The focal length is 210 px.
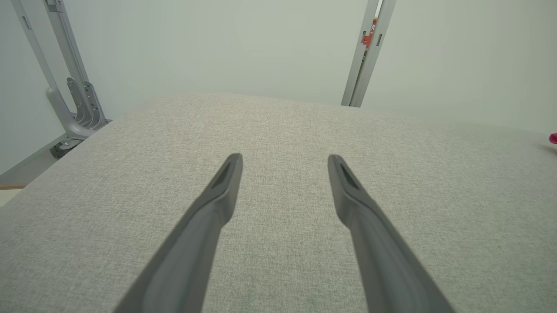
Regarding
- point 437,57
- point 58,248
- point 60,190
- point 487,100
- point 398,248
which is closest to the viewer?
point 398,248

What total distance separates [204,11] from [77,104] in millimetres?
637

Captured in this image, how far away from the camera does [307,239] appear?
19.8cm

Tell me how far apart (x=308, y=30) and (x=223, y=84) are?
1.126ft

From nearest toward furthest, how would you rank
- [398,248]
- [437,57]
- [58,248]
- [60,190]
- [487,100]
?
[398,248]
[58,248]
[60,190]
[437,57]
[487,100]

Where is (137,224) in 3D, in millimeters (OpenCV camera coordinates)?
(-133, 72, 196)

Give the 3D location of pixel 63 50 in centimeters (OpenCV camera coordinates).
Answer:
(-76.7, -35.1, 71.3)

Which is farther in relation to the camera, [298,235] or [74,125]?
[74,125]

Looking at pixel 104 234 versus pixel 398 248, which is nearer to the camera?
pixel 398 248

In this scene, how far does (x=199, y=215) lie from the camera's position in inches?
2.80

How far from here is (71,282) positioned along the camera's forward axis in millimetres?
155

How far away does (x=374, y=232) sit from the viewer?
0.219ft

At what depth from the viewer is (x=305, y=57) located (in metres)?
0.705

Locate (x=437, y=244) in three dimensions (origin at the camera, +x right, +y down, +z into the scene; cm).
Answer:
(15.8, 9.5, 20.4)

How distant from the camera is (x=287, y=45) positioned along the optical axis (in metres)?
0.690

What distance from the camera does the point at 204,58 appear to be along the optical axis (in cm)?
72.8

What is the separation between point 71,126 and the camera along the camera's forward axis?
2.461ft

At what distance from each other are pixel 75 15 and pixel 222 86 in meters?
0.530

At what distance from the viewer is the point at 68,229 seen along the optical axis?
0.612 ft

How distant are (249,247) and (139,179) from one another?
0.153 m

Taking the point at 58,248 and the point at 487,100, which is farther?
the point at 487,100

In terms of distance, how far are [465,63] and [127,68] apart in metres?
1.181

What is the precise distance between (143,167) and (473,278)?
1.191 ft
